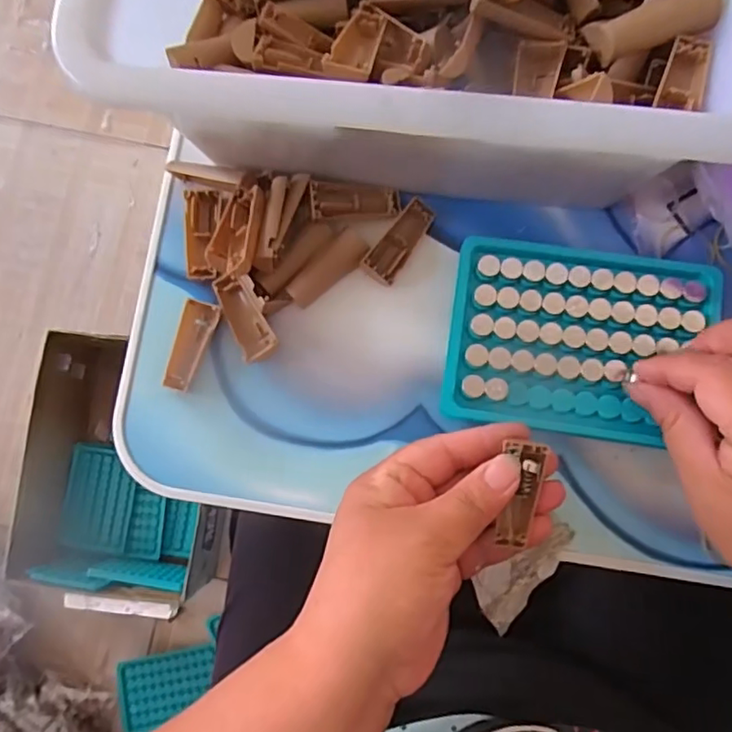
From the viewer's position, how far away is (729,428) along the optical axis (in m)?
0.231

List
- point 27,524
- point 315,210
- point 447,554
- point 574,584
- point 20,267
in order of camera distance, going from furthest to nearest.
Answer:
point 20,267 > point 27,524 > point 574,584 > point 315,210 > point 447,554

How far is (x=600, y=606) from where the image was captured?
1.274ft

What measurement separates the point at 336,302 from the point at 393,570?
0.493ft

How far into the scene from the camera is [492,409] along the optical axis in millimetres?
301

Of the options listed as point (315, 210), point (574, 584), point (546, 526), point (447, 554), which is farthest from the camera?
point (574, 584)

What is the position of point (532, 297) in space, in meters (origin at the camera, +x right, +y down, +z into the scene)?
(0.085, -0.035, 0.299)

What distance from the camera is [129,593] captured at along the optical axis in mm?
707

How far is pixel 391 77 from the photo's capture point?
26.5 cm

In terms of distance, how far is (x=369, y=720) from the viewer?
22.9cm

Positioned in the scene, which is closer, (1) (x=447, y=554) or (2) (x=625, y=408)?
(1) (x=447, y=554)

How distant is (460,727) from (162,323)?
0.266 meters

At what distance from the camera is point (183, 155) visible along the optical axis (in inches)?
13.55

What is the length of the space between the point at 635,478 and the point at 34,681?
33.17 inches

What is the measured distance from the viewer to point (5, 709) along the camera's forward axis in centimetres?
69.8

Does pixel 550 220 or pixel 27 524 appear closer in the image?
pixel 550 220

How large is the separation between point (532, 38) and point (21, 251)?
91.1 centimetres

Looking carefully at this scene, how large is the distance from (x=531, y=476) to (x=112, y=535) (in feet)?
2.331

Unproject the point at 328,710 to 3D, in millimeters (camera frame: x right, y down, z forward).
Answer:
(-14, 129, 219)

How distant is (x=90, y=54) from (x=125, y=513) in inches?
27.85

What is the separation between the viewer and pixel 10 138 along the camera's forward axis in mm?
963

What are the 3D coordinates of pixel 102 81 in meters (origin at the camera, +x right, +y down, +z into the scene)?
(-0.107, -0.115, 0.237)
